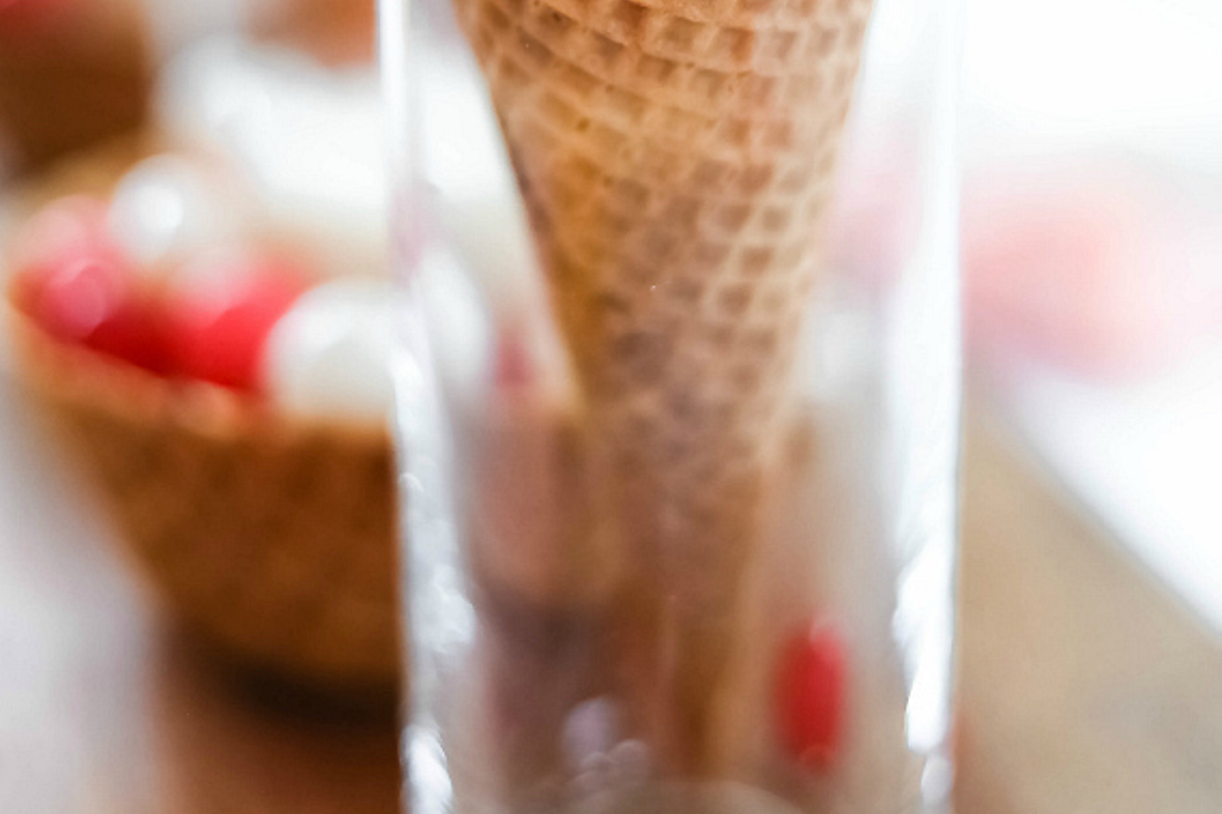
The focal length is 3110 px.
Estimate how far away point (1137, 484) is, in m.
0.48
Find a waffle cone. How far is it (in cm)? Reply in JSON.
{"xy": [679, 200], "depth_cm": 33.6}
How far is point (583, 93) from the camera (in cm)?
33.3
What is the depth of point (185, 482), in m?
0.42
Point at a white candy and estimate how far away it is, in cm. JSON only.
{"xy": [336, 351], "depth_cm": 43.1}
